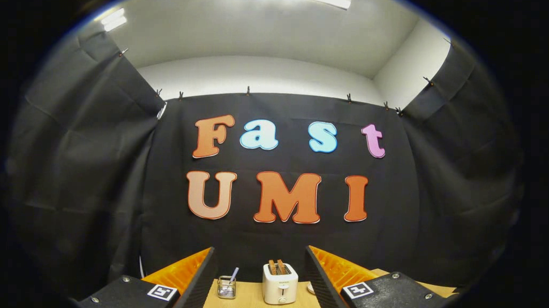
Work out which of the toaster at column 280, row 286 and the spot at column 167, row 157 is closer to the camera.
The toaster at column 280, row 286
Let me know whether the spot at column 333, row 234 is farther from the camera than 170 centimetres.
No
Work out how far the spot at column 209, row 297 is from the camera's viewpoint.
41.5 centimetres
What is the Euclidean distance between the spot at column 254, row 244 and the toaster at column 280, row 286?
34.4 centimetres
depth from camera for the spot at column 276, row 131
105.1 centimetres
Which has the larger depth value, the spot at column 254, row 244 or the spot at column 286, row 63?
The spot at column 286, row 63
Along the viewing direction, how far away is the spot at column 141, row 217?
71.2 centimetres
Distance of the spot at column 167, row 157 relative to the spot at column 333, row 234?
107.3 centimetres
